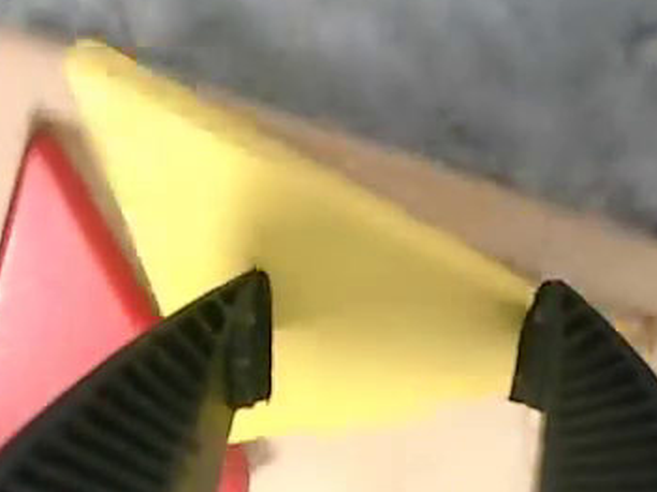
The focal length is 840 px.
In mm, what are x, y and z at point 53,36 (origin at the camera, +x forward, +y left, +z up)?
(131, 43, 33)

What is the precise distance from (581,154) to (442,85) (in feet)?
0.083

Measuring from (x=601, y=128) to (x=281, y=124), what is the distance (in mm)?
51

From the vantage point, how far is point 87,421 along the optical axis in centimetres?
9.5

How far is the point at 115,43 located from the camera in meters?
0.131

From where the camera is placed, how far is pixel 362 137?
5.33 inches

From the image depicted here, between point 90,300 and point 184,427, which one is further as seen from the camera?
point 90,300

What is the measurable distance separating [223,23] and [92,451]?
69 millimetres

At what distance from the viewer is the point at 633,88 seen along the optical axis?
13.2 cm

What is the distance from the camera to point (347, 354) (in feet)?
0.438

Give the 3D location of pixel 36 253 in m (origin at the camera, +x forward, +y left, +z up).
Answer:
(0.133, 0.046, -0.001)

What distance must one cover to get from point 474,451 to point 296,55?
2.92 inches

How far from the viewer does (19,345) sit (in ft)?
0.453

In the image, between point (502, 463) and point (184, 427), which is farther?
point (502, 463)

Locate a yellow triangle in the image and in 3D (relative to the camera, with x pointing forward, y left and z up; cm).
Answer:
[281, 223], at (12.9, 0.7, 0.3)

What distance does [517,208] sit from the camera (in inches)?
5.10

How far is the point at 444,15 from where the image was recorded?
0.424 feet

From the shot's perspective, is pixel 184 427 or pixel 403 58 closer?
pixel 184 427
